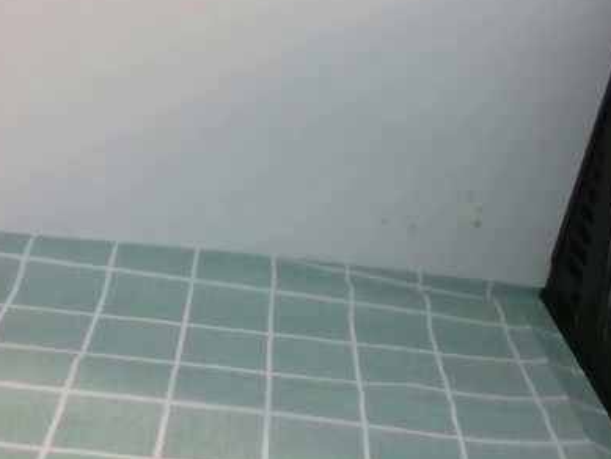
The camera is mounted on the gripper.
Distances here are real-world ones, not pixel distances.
the spot at pixel [84, 318] / the spot at pixel [503, 30] distance: 29.6 cm
the spot at pixel [256, 305] camera distance: 57.4 cm
dist the spot at pixel [470, 439] to the spot at pixel [561, 288]: 17.0 cm
nearer the camera, the spot at pixel [503, 30] or the spot at pixel [470, 439]: the spot at pixel [470, 439]
direct distance the spot at pixel [186, 139]–the spot at pixel [234, 84]: 4.6 cm
the spot at pixel [186, 139] z distance from camera: 58.7 cm
camera-to-spot at pixel [84, 318] distance: 53.4 cm
distance from camera to the spot at pixel [561, 288]: 61.8 cm
